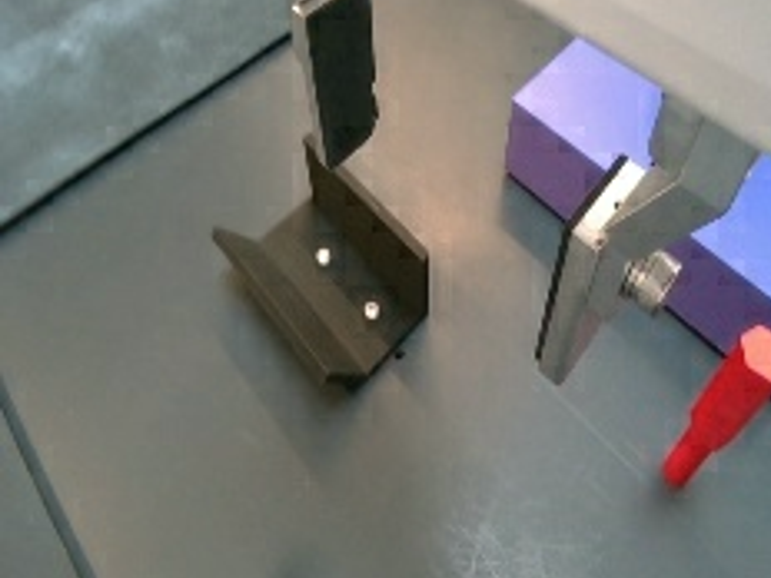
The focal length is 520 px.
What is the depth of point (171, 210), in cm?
40.2
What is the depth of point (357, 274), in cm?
36.8
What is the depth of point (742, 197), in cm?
33.0
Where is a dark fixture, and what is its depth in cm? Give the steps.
Pixel: (333, 287)
Edges: (281, 221), (401, 345)
Size in the image = √((401 - 281)² + (345 - 221)²) = 173 px
Real size ≈ 12.2 cm
Depth = focal length × real size / size in the image = 520 × 12.2 / 173 = 36.7 cm
